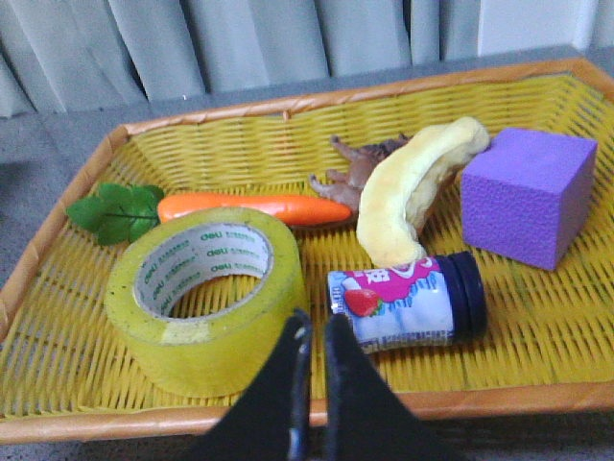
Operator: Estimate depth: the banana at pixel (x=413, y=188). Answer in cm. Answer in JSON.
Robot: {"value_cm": 31.0}
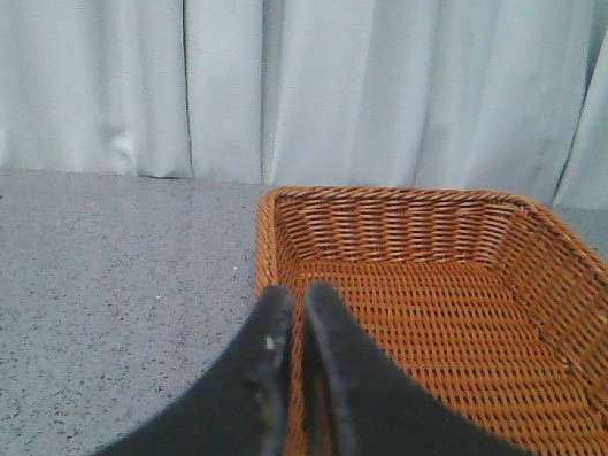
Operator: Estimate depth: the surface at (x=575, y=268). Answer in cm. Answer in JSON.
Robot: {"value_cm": 41.2}
